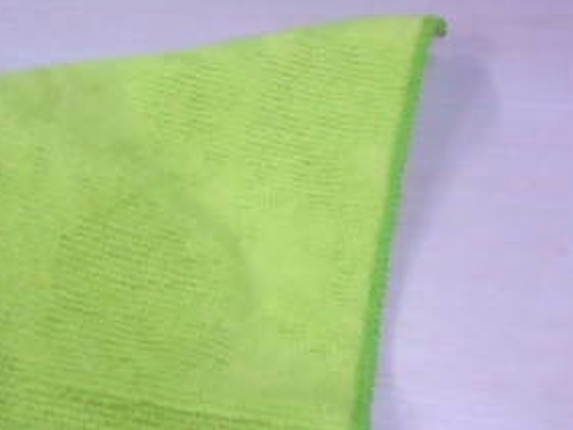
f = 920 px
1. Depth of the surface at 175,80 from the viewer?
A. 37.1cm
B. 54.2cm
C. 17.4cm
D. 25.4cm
D.
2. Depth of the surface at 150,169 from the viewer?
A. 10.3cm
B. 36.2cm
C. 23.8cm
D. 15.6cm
C.
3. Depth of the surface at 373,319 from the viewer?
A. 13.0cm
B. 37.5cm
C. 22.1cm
C.
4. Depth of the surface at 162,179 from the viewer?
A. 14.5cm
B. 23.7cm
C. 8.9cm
B.
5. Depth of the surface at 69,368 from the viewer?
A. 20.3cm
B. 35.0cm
A.
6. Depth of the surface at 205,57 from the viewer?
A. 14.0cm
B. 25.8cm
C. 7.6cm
B.
